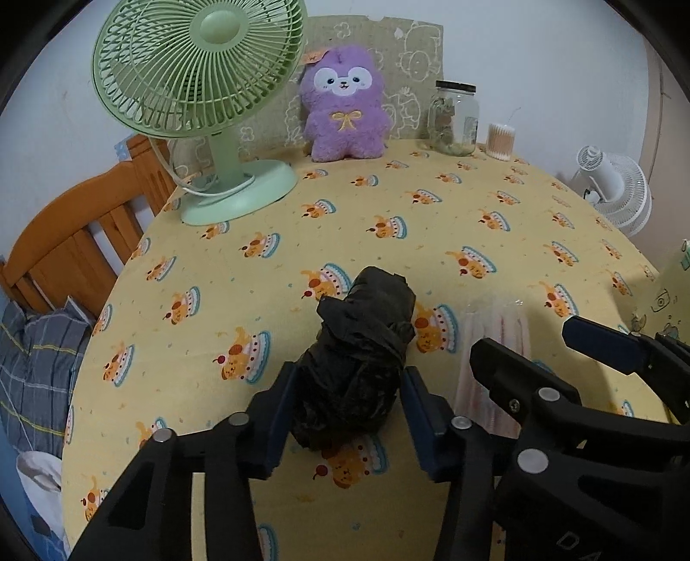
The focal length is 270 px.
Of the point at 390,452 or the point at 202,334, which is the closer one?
the point at 390,452

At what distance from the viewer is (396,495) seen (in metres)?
0.10

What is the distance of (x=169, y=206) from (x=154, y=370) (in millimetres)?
308

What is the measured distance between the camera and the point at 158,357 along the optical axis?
151 millimetres

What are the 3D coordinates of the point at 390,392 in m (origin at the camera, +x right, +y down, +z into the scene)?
(0.019, 0.039, 0.110)

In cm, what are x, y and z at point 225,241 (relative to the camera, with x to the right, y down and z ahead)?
(-12.3, -6.1, 24.1)

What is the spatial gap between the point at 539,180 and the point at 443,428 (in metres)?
0.47

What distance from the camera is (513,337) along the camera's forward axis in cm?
12.7

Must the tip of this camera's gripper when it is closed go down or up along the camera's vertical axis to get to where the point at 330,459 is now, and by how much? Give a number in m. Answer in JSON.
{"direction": "down", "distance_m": 0.039}

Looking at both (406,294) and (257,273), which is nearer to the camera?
(406,294)

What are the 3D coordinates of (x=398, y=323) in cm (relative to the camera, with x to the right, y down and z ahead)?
(2.5, 1.0, 12.9)

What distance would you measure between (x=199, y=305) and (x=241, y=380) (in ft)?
0.27

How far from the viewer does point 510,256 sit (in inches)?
7.79

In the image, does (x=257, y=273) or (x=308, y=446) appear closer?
(x=308, y=446)

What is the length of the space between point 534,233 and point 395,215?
0.497 feet

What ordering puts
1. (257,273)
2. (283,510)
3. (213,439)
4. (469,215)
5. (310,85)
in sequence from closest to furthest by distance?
(213,439)
(283,510)
(257,273)
(469,215)
(310,85)

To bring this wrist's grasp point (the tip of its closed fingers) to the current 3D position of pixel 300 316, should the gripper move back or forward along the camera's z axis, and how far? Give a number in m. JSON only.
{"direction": "forward", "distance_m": 0.039}

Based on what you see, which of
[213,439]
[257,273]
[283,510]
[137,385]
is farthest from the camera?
[257,273]

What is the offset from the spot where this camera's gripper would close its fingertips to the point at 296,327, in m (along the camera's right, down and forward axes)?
(-0.032, -0.019, 0.034)

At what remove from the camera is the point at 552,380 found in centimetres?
6.2

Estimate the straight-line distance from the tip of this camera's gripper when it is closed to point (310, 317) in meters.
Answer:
0.05

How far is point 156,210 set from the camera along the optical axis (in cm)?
41.4

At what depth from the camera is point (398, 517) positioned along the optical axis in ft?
0.29

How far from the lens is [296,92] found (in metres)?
0.36

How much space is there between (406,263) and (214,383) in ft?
0.52

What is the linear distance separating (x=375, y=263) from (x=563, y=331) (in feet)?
0.47

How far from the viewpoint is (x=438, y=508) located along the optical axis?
0.288 ft
